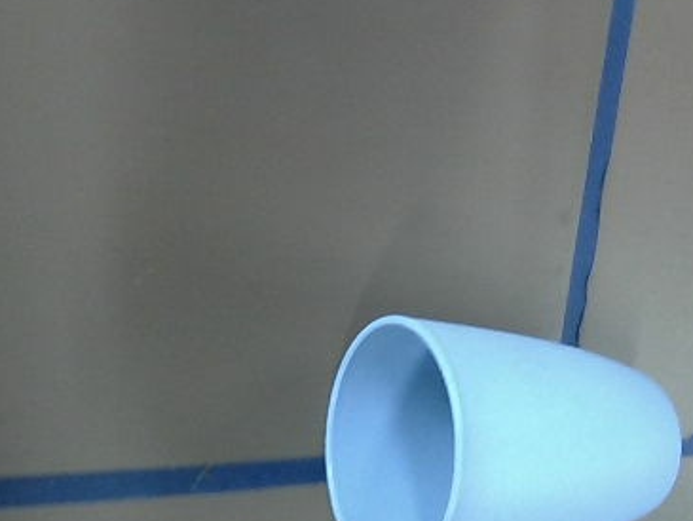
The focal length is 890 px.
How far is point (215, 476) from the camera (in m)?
0.293
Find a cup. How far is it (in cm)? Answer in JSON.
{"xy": [483, 447], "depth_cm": 24.0}
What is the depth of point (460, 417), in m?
0.237
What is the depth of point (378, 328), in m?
0.272
